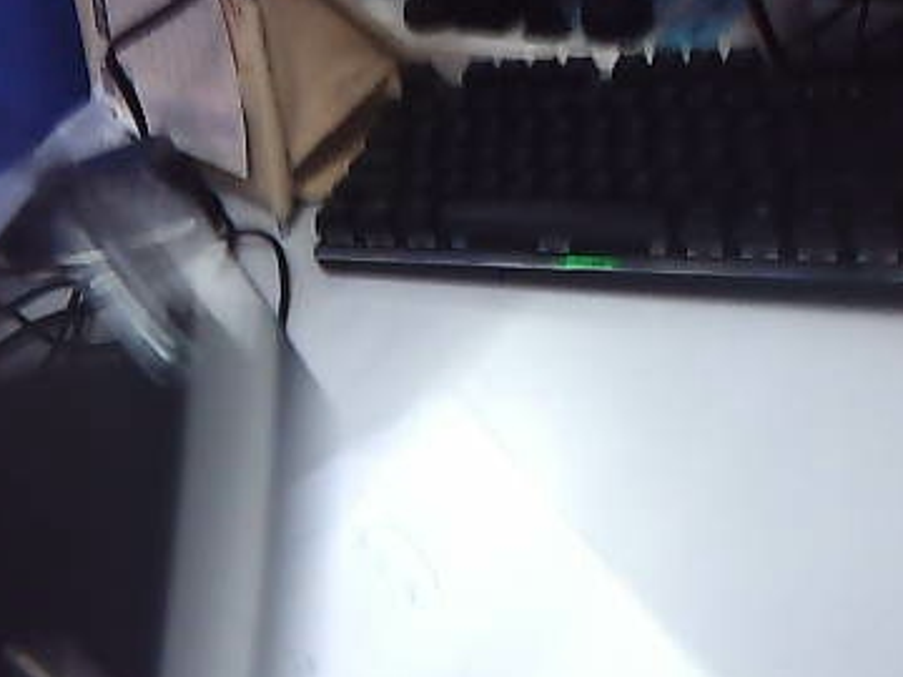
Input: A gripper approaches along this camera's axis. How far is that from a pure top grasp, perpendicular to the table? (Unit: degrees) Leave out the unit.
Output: 51
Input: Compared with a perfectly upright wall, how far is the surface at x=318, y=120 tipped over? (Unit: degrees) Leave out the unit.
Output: 1
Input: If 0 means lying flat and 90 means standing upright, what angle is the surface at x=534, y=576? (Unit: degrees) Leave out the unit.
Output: 1
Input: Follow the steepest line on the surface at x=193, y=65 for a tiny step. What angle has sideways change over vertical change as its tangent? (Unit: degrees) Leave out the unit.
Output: 13
